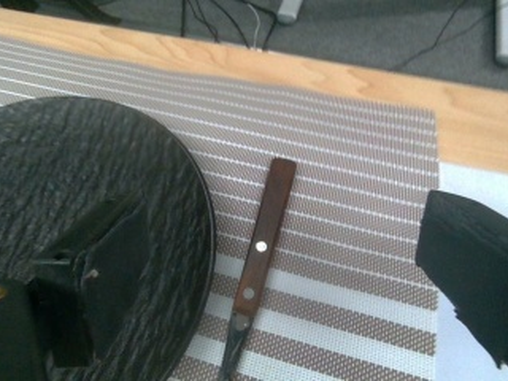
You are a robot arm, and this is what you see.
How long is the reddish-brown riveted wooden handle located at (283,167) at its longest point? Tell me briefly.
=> I'd say 9.6 cm.
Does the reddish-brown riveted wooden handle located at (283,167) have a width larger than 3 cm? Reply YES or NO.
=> NO.
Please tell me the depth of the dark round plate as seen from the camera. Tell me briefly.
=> Approximately 21.6 cm.
